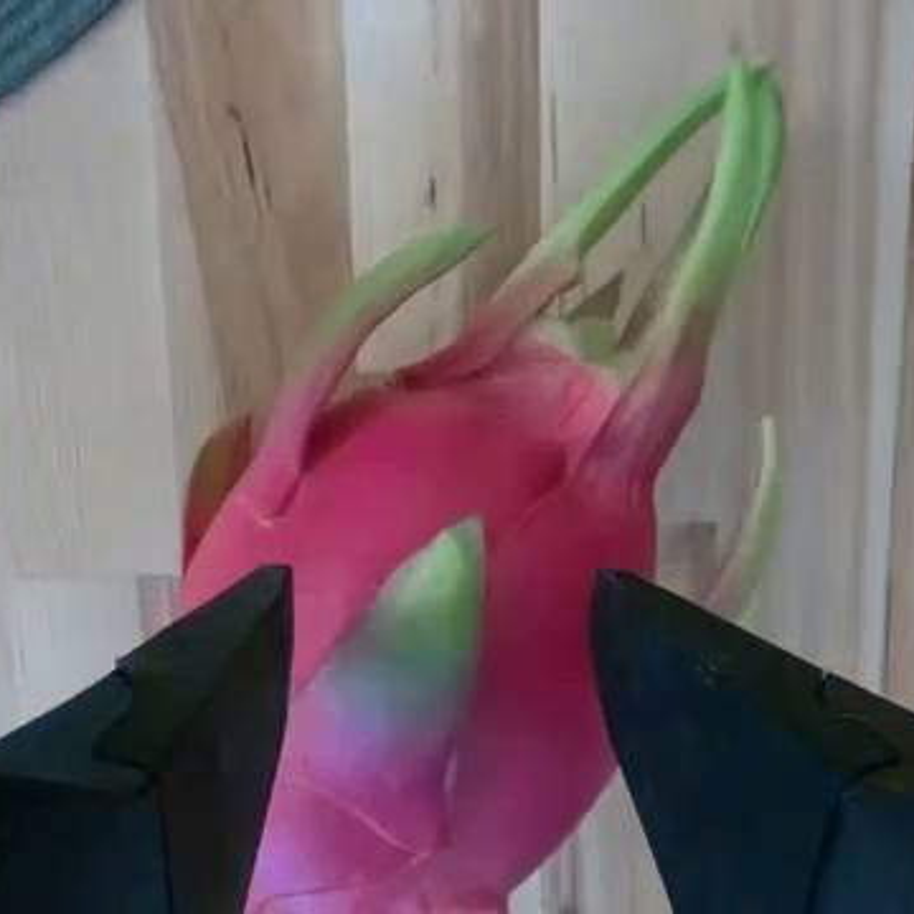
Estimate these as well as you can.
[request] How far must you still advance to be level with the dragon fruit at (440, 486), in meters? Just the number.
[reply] 0.022
